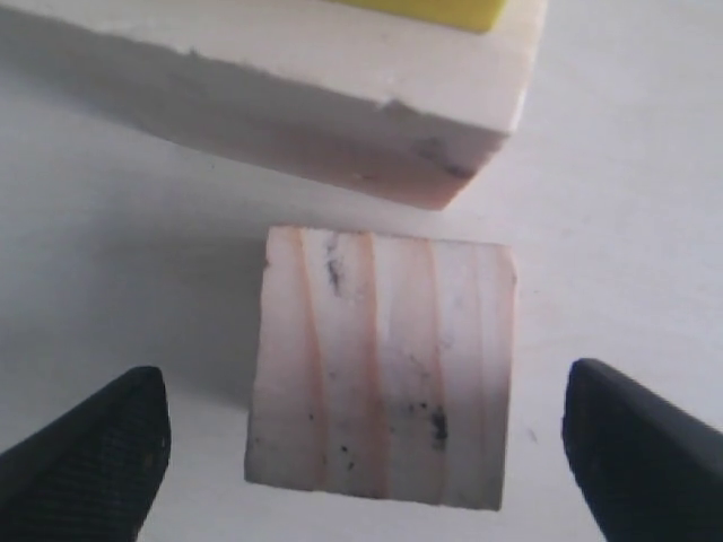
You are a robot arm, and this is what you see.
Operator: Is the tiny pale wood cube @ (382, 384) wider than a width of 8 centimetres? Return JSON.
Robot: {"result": false}
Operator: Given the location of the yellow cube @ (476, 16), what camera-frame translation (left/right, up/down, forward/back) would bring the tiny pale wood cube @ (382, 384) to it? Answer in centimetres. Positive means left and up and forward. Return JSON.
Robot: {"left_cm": -1.1, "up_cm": 5.7, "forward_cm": -3.2}
